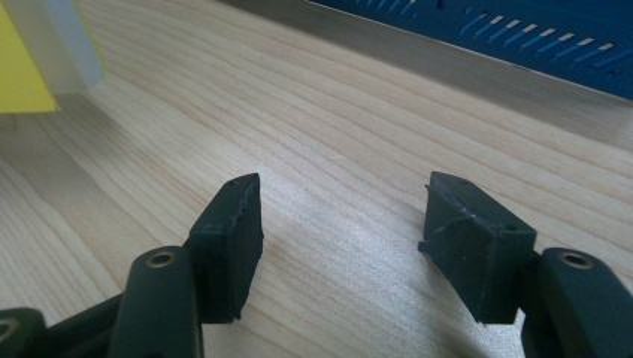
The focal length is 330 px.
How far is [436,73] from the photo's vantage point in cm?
14.7

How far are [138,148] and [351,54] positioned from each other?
0.111 m

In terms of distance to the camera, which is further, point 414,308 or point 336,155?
point 336,155

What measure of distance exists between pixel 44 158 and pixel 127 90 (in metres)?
0.051

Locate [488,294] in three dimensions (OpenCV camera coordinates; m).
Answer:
(0.036, 0.024, 0.067)

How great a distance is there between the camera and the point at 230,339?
100 mm

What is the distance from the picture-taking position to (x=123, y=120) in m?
0.158

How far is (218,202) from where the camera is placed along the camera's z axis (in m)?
0.078

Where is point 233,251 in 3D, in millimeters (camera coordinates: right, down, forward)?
(-18, 16, 69)

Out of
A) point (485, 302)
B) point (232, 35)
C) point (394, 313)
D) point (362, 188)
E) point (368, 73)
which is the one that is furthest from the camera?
point (232, 35)

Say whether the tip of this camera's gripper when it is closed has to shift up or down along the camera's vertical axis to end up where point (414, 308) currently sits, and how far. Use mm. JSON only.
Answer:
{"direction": "down", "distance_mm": 33}

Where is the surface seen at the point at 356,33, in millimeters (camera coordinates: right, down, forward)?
(21, -76, 170)

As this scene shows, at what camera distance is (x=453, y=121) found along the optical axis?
132mm

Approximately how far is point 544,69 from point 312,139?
103 mm

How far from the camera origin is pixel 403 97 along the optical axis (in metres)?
0.142

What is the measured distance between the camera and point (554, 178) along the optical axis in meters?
0.113

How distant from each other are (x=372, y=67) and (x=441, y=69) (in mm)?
31

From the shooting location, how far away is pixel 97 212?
13.1 centimetres

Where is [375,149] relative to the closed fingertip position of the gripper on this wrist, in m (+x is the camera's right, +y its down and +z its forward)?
(0.015, -0.018, 0.017)

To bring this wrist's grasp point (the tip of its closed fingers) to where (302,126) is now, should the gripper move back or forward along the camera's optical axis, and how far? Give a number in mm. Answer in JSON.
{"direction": "forward", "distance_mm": 29}

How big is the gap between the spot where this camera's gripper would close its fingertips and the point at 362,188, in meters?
0.013

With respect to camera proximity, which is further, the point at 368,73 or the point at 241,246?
the point at 368,73

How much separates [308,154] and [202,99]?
66 millimetres

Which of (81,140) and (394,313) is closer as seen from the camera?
(394,313)

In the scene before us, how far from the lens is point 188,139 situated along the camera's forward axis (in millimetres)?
146

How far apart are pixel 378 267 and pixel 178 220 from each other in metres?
0.077

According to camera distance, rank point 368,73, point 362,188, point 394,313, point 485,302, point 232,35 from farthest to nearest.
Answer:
point 232,35 > point 368,73 > point 362,188 > point 394,313 > point 485,302
